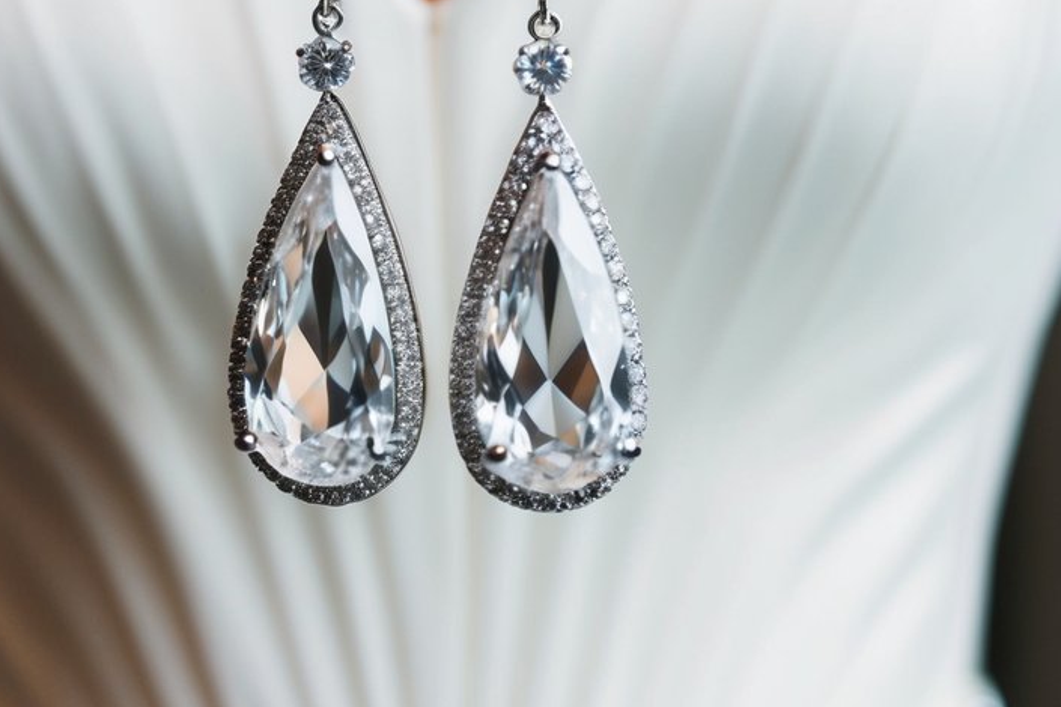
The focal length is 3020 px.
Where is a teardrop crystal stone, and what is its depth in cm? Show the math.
Pixel: (325, 328)
Edge pixels: (325, 95), (330, 501)
Apparent span = √((330 − 325)² + (501 − 95)²) = 406 px
Real span ≈ 2.2 cm
Depth = focal length × real span ÷ apparent span = 3020 × 2.2 ÷ 406 = 16.4 cm
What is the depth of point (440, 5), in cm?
23.0
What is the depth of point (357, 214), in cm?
16.4
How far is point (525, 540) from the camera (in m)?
0.241
